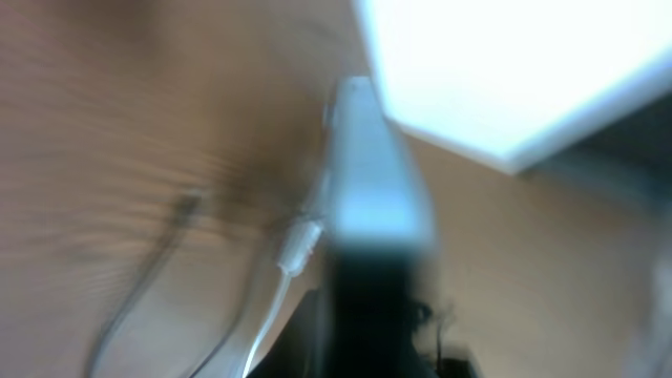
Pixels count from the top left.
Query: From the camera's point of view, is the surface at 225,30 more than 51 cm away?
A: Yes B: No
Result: B
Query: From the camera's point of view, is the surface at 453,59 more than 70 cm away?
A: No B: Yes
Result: A
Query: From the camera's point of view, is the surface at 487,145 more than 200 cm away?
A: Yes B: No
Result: B
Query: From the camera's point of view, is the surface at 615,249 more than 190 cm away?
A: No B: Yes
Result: A
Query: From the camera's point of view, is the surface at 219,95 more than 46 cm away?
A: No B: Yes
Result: A
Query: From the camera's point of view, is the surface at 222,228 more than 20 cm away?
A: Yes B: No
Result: A
